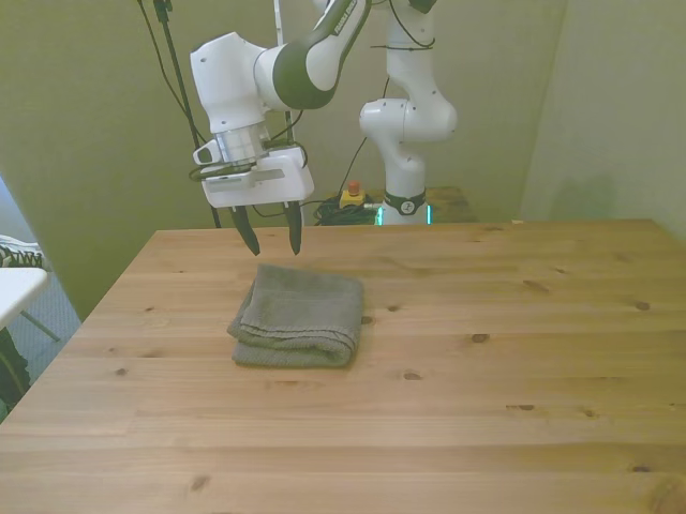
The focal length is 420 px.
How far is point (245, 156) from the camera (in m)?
0.647
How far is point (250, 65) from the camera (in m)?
0.637
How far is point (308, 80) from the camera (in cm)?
59.6
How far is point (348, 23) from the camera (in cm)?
65.2
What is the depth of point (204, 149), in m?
0.675
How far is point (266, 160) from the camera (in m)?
0.657
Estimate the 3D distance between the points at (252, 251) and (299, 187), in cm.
17.6
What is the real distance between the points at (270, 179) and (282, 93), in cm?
12.9
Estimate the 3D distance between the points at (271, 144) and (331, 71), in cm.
14.0
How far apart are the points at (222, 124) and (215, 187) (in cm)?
12.7
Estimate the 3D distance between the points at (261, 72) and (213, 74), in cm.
7.5
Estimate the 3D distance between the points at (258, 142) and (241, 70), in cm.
10.4
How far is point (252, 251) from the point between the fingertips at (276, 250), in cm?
4.5
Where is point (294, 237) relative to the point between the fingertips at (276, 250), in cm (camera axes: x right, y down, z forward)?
3.7, -2.1, -4.1
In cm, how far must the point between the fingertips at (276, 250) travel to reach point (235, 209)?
10.0
